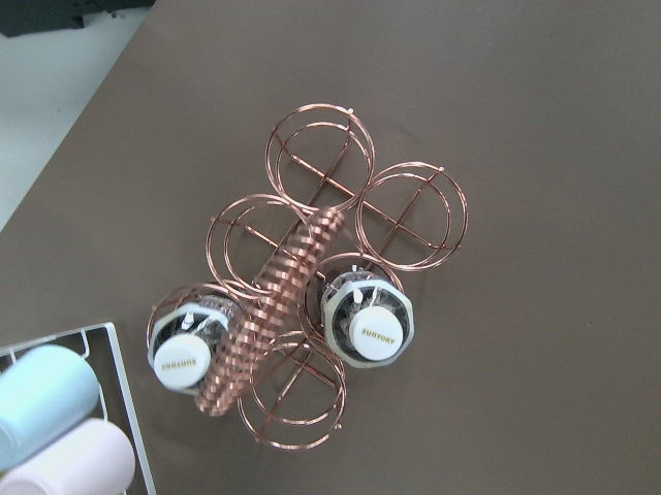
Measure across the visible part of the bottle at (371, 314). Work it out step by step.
Actual size ≈ 5.7 cm
Endpoints: (323, 321), (411, 309)
Size in pixels = √((411 − 323)² + (321 − 309)²) = 89 px
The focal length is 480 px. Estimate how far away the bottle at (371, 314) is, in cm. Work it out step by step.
Distance = focal length × actual size / size in pixels = 480 × 5.7 / 89 = 30.7 cm
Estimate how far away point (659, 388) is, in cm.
49.2
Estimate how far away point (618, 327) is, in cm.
49.3
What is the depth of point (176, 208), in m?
0.500
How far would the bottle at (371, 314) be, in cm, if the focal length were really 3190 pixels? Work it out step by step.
Distance = focal length × actual size / size in pixels = 3190 × 5.7 / 89 = 204.3 cm
